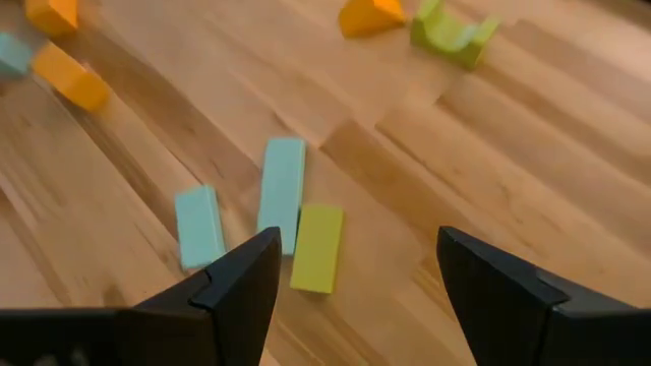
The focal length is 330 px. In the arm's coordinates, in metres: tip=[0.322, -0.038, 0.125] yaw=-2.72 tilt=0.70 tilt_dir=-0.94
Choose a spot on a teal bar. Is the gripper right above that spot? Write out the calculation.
Teal bar: at (281, 196)
Spot straight below the gripper: (378, 268)
Offset right in the picture ≈ -0.071 m
Offset up in the picture ≈ 0.053 m
Picture right, in the arm's axes = (cos(yaw), sin(yaw)) = (cos(-2.72), sin(-2.72)) = (-0.912, -0.409)
Picture up, in the arm's axes = (-sin(yaw), cos(yaw)) = (0.409, -0.912)
Move = offset right × picture right + offset up × picture up = -0.071 × (-0.912, -0.409) + 0.053 × (0.409, -0.912) = (0.086, -0.019) m
Goal = tip + move = (0.322, -0.038) + (0.086, -0.019) = (0.408, -0.057) m
Distance to move = √(0.086² + (-0.019)²) = 0.088 m
Lined up (within 0.02 m)? 0.088 ≥ 0.02, so no
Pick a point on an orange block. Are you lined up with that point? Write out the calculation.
Orange block: at (75, 81)
Spot straight below the gripper: (378, 268)
Offset right in the picture ≈ -0.263 m
Offset up in the picture ≈ 0.162 m
Picture right, in the arm's axes = (cos(yaw), sin(yaw)) = (cos(-2.72), sin(-2.72)) = (-0.912, -0.409)
Picture up, in the arm's axes = (-sin(yaw), cos(yaw)) = (0.409, -0.912)
Move = offset right × picture right + offset up × picture up = -0.263 × (-0.912, -0.409) + 0.162 × (0.409, -0.912) = (0.306, -0.040) m
Goal = tip + move = (0.322, -0.038) + (0.306, -0.040) = (0.628, -0.078) m
Distance to move = √(0.306² + (-0.040)²) = 0.309 m
Lined up (within 0.02 m)? 0.309 ≥ 0.02, so no
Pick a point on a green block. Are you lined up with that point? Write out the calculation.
Green block: at (14, 50)
Spot straight below the gripper: (378, 268)
Offset right in the picture ≈ -0.354 m
Offset up in the picture ≈ 0.213 m
Picture right, in the arm's axes = (cos(yaw), sin(yaw)) = (cos(-2.72), sin(-2.72)) = (-0.912, -0.409)
Picture up, in the arm's axes = (-sin(yaw), cos(yaw)) = (0.409, -0.912)
Move = offset right × picture right + offset up × picture up = -0.354 × (-0.912, -0.409) + 0.213 × (0.409, -0.912) = (0.410, -0.049) m
Goal = tip + move = (0.322, -0.038) + (0.410, -0.049) = (0.732, -0.087) m
Distance to move = √(0.410² + (-0.049)²) = 0.413 m
Lined up (within 0.02 m)? 0.413 ≥ 0.02, so no
